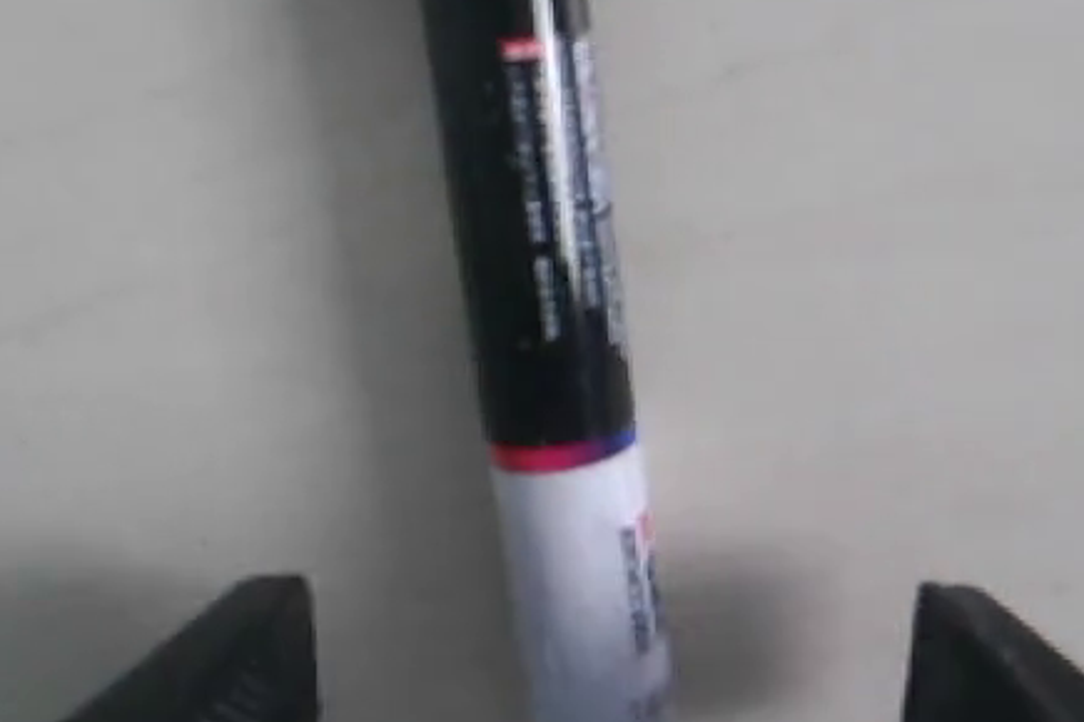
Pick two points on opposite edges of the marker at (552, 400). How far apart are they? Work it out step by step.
True span ≈ 1.4 cm
Opposite edges: (481, 409), (632, 390)
Span in the image = √((632 - 481)² + (409 - 390)²) = 152 px
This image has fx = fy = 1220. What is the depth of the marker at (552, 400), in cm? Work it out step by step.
Distance = focal length · true span / span in the image = 1220 · 1.4 / 152 = 11.2 cm
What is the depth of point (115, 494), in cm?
13.3
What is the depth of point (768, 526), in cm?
13.2
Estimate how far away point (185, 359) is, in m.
0.128
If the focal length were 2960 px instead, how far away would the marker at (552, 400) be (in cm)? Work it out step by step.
Distance = focal length · true span / span in the image = 2960 · 1.4 / 152 = 27.3 cm
